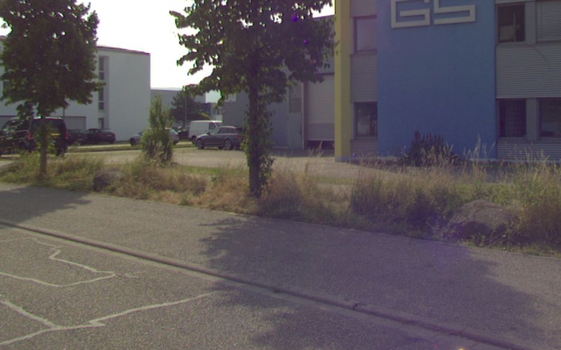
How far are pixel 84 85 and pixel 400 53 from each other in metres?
11.9

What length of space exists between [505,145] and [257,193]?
13.4 metres

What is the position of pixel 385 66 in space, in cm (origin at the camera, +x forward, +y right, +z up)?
(2344, 407, 405)

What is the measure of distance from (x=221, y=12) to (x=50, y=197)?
21.0ft

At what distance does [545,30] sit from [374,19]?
21.3ft

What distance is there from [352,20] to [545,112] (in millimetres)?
8242

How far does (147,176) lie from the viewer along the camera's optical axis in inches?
540

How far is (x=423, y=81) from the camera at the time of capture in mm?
22689

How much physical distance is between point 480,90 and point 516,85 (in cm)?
125

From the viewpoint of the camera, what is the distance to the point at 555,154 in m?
20.6

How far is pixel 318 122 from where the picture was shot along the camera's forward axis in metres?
37.4

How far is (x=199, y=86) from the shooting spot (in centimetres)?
1174

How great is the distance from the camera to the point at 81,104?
1672 cm

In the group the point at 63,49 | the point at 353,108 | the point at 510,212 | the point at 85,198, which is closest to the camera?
the point at 510,212

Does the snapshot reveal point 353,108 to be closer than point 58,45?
No

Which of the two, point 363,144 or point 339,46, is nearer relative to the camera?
point 339,46

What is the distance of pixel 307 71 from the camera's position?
10.8m

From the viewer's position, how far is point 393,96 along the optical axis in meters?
23.4

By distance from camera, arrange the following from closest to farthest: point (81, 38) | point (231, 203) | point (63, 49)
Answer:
point (231, 203)
point (63, 49)
point (81, 38)

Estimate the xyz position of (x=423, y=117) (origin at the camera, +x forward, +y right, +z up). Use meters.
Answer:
(22.81, 5.33, 2.07)

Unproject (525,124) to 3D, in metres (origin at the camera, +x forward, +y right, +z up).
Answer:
(21.17, 8.63, 1.72)

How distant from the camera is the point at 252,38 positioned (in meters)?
10.2
